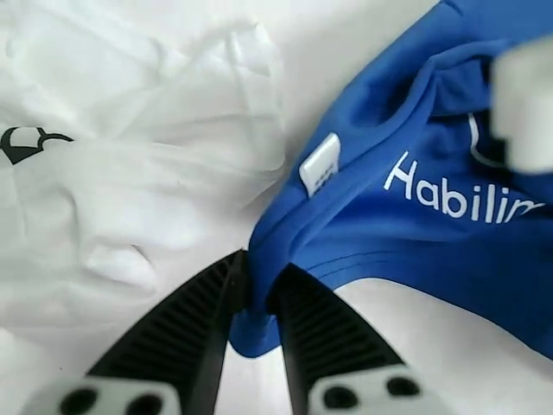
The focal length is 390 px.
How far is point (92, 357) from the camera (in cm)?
26.7
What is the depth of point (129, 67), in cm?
22.3
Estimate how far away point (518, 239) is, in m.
0.207
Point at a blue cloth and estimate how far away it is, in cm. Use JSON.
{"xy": [423, 211], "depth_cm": 20.4}
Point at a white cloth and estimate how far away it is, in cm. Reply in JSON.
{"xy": [177, 144], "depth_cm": 22.7}
